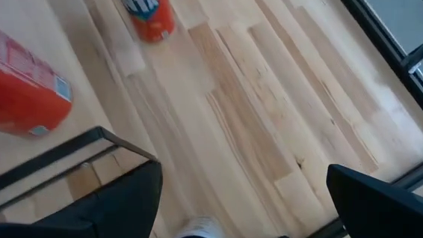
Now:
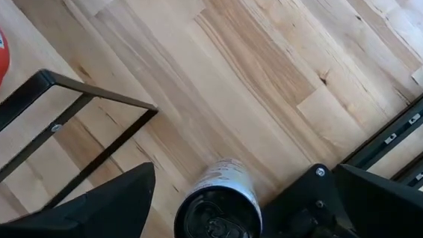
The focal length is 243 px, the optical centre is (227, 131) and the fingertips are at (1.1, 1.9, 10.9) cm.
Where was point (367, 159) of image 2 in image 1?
out of view
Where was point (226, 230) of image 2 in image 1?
out of view
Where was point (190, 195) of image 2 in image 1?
out of view
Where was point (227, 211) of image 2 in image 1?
out of view
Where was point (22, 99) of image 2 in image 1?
[76, 144]
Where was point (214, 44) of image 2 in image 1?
[216, 117]
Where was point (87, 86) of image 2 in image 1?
[118, 138]
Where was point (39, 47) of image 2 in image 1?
[90, 101]
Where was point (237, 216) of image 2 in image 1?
out of view
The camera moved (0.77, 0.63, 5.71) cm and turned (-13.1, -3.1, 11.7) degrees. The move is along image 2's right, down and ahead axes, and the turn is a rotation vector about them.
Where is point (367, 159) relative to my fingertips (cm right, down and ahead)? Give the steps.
Match in image 1: out of view, so can't triangulate
Depth by eye ≈ 28.6 cm
Right of the camera = (x - centre x) × depth / focal length = (367 - 227) × 28.6 / 243 = 16.5 cm
Down from the camera = (y - centre y) × depth / focal length = (159 - 131) × 28.6 / 243 = 3.3 cm
Offset = (right, down, depth) - fingertips = (16.5, 3.3, 28.6) - (1.1, 1.9, 10.9) = (15.4, 1.4, 17.7) cm
Between the fingers? no
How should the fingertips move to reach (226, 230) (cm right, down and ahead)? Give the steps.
Match in image 1: out of view, so can't triangulate
Depth by eye ≈ 15.0 cm
Right of the camera = (x - centre x) × depth / focal length = (226 - 227) × 15.0 / 243 = -0.1 cm
Down from the camera = (y - centre y) × depth / focal length = (230 - 131) × 15.0 / 243 = 6.1 cm
Offset = (right, down, depth) - fingertips = (-0.1, 6.1, 15.0) - (1.1, 1.9, 10.9) = (-1.2, 4.2, 4.1) cm
Between the fingers? no
